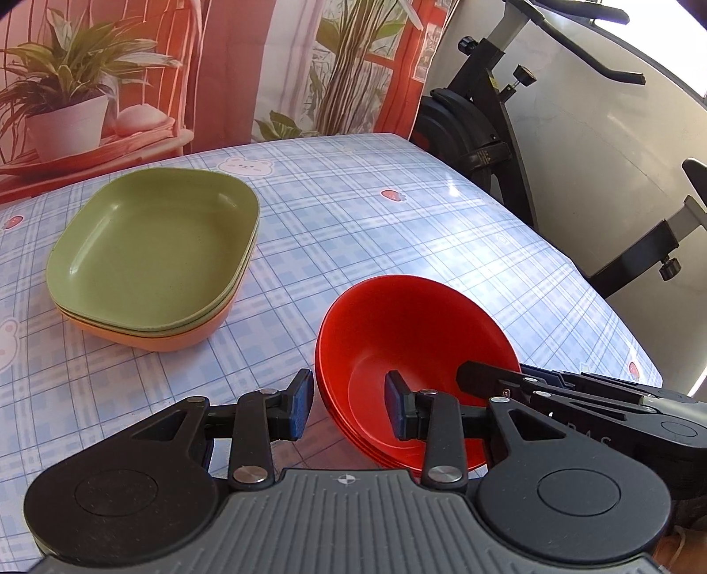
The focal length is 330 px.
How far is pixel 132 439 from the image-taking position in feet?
0.205

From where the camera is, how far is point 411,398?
0.105m

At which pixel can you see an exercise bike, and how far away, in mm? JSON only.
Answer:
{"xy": [492, 110], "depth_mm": 648}

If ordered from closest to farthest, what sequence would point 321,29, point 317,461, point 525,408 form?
point 525,408
point 317,461
point 321,29

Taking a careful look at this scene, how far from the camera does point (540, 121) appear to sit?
30.78 inches

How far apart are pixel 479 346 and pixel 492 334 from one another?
11mm

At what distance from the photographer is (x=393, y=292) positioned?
19.1 cm

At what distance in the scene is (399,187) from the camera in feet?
1.311

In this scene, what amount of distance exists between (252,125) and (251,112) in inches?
1.09

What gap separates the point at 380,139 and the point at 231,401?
48.8cm

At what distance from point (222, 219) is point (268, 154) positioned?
0.196 m

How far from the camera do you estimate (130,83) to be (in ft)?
1.103

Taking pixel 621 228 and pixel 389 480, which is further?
pixel 621 228

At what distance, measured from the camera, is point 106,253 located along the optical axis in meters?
0.201

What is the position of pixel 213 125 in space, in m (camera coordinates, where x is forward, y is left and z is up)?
(0.496, 0.237, 0.308)

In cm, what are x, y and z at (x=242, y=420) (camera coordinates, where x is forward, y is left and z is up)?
(8.0, 2.7, -3.2)

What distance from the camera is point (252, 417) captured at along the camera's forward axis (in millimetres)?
81

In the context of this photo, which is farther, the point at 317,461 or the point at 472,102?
the point at 472,102
